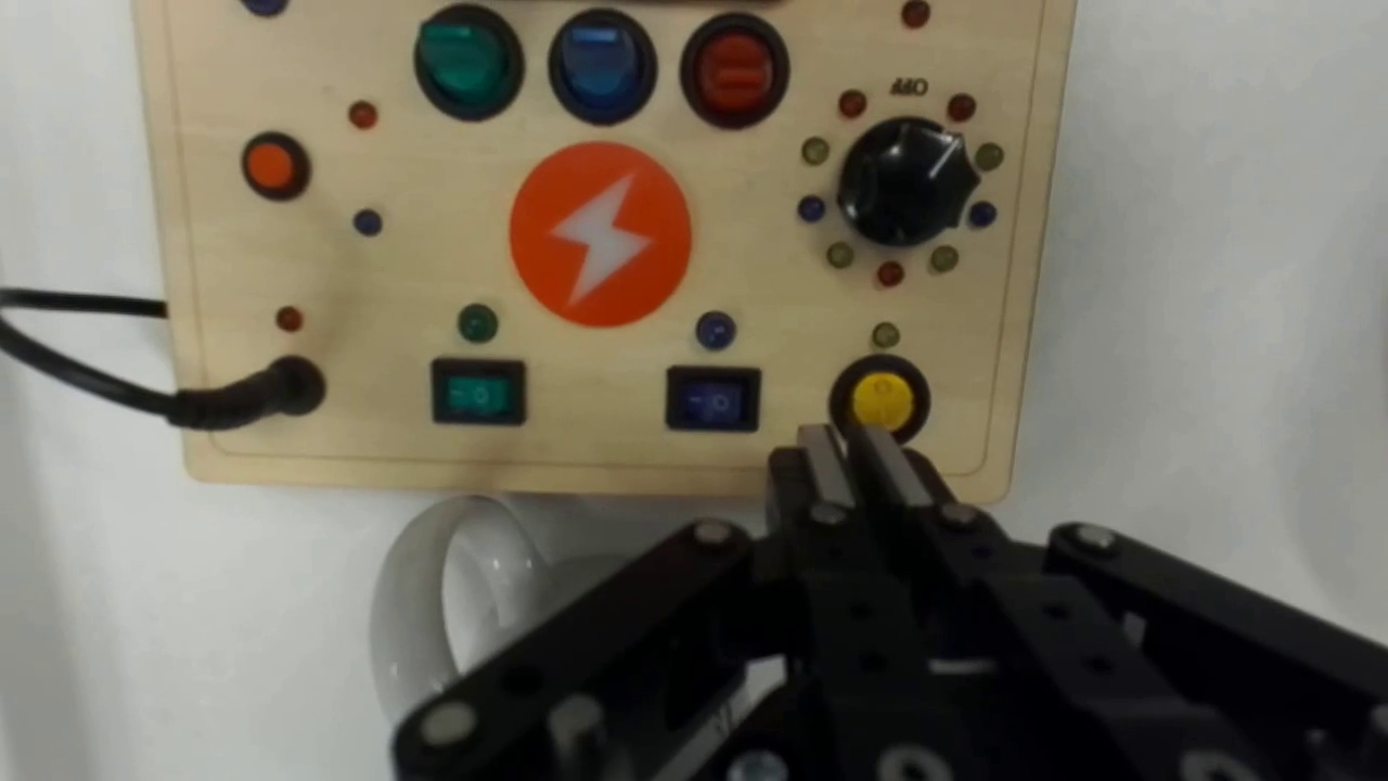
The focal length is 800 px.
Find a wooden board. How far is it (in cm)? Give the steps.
Position in the image: (247, 74)
Opposite edges: (163, 250), (1040, 250)
Apparent size = 1040 − 163 = 877 px
Real size ≈ 19.3 cm
Depth = focal length × real size / apparent size = 800 × 19.3 / 877 = 17.6 cm
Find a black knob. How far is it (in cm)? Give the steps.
Position in the image: (908, 180)
Opposite edges: (878, 242), (934, 123)
Apparent size = √((934 − 878)² + (242 − 123)²) = 132 px
Real size ≈ 2.5 cm
Depth = focal length × real size / apparent size = 800 × 2.5 / 132 = 15.2 cm
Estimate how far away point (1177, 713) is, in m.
0.079
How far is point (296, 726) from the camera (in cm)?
23.6
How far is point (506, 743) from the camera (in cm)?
8.1
